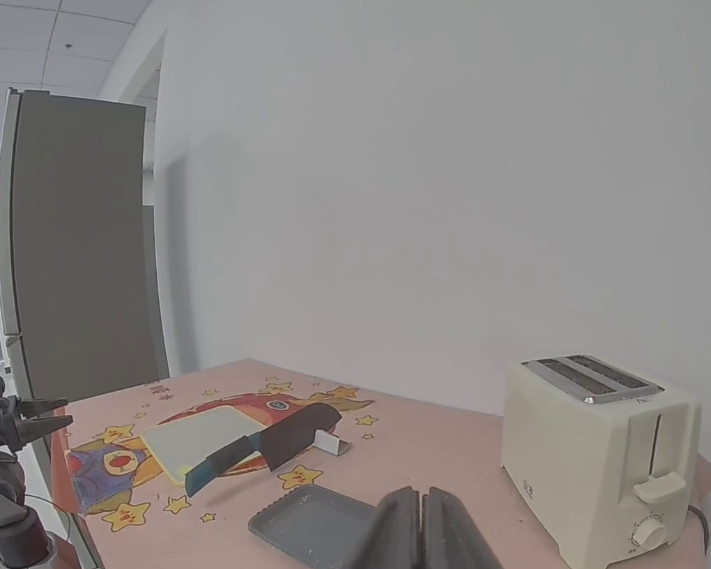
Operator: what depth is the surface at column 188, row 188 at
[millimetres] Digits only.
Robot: 1421
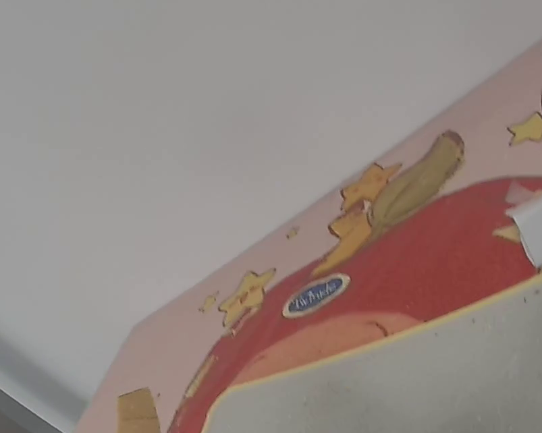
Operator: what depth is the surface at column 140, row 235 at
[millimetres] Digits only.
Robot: 513
